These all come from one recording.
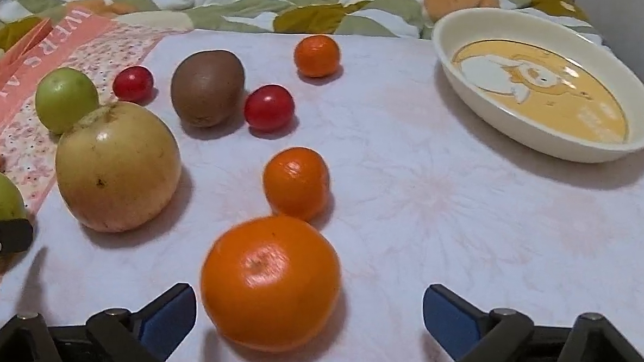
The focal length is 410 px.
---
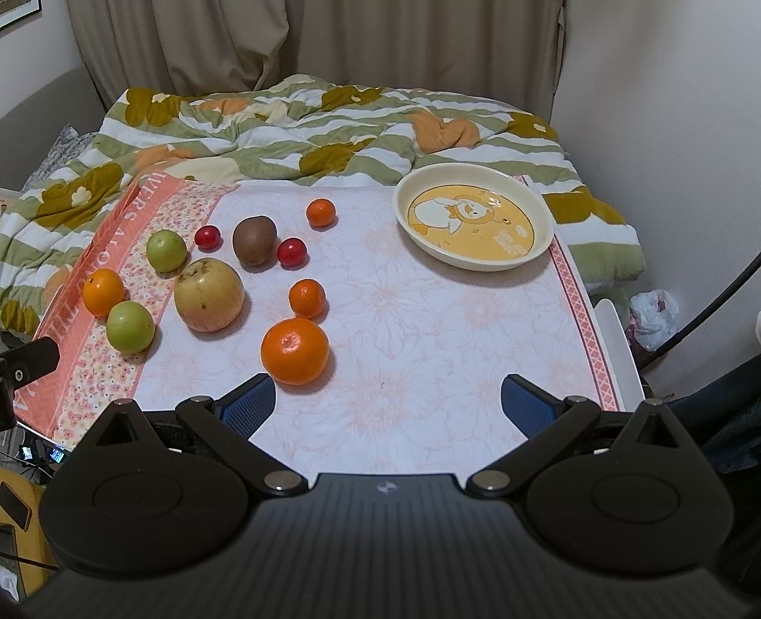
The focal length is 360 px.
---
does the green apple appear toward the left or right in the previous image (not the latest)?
left
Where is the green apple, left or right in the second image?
left
